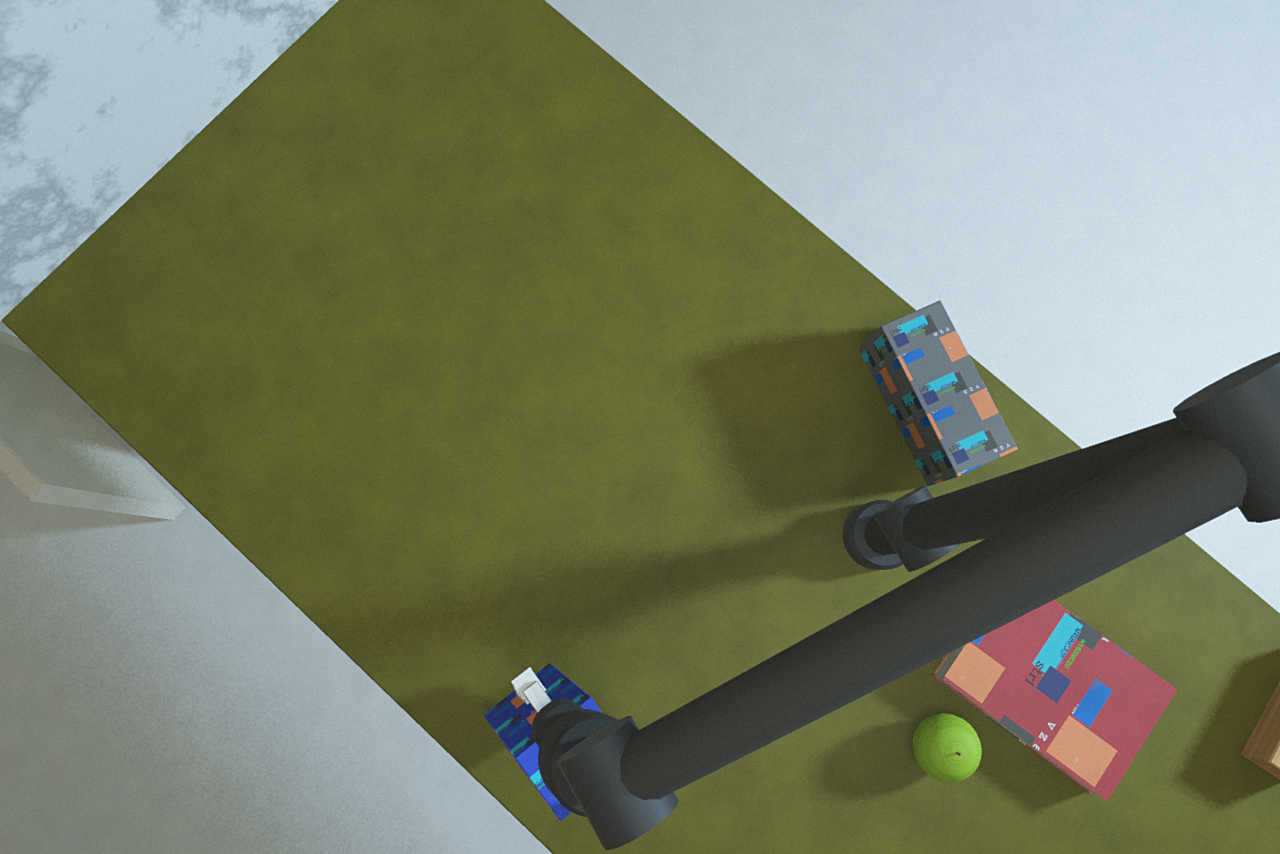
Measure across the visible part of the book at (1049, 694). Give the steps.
Physical size ≈ 13.1 cm
Edge pixels: (1017, 739), (1096, 631)
Size in the image = √((1096 − 1017)² + (739 − 631)²) = 134 px
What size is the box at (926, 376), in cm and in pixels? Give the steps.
Physical size ≈ 15.9 cm
Edge pixels: (898, 319), (973, 469)
Size in the image = √((973 − 898)² + (469 − 319)²) = 168 px
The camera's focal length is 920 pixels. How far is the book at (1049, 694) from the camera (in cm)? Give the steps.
Depth = focal length × physical size / size in the image = 920 × 13.1 / 134 = 89.9 cm
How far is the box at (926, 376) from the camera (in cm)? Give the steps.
Depth = focal length × physical size / size in the image = 920 × 15.9 / 168 = 87.1 cm
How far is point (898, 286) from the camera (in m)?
1.883
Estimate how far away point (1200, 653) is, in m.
0.918
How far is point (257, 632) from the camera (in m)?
1.760
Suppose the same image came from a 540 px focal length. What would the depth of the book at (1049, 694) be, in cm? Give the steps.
Depth = focal length × physical size / size in the image = 540 × 13.1 / 134 = 52.8 cm
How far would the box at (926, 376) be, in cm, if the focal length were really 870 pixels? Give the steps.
Depth = focal length × physical size / size in the image = 870 × 15.9 / 168 = 82.3 cm
